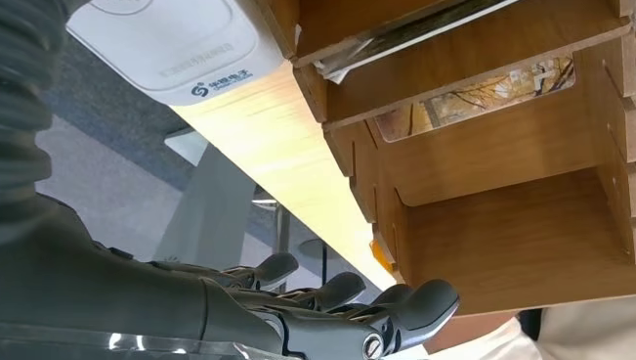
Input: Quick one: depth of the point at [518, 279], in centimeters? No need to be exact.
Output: Looks like 19 cm.
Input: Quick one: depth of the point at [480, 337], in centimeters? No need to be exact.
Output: Looks like 56 cm.
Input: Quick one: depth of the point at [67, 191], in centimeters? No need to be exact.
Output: Looks like 189 cm.
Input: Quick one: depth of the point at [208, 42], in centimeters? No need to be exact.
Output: Looks like 20 cm.
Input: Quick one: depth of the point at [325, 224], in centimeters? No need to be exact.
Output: Looks like 43 cm.
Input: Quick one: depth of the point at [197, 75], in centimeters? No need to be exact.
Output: Looks like 22 cm.
